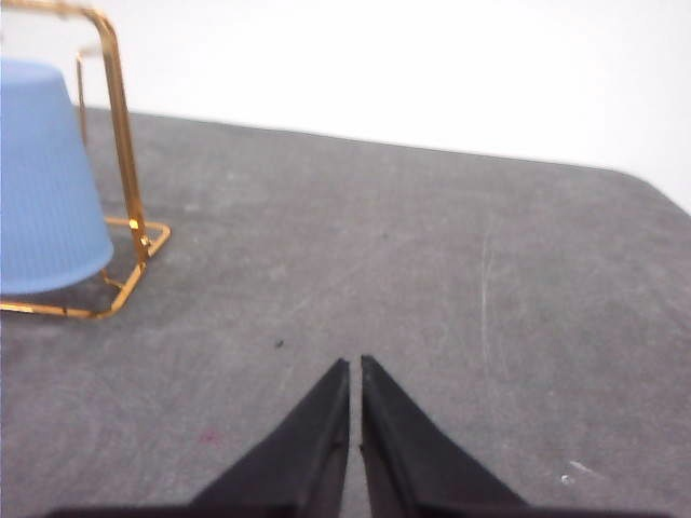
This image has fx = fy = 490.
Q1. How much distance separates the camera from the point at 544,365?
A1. roughly 0.326m

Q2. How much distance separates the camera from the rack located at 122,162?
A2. roughly 0.325m

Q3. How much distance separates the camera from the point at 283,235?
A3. roughly 0.440m

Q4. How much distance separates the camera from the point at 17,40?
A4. roughly 0.653m

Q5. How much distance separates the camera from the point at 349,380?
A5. roughly 0.109m

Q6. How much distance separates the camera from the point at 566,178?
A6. roughly 0.664m

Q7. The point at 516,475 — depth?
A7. roughly 0.251m

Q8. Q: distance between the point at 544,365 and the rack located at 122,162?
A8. roughly 0.310m

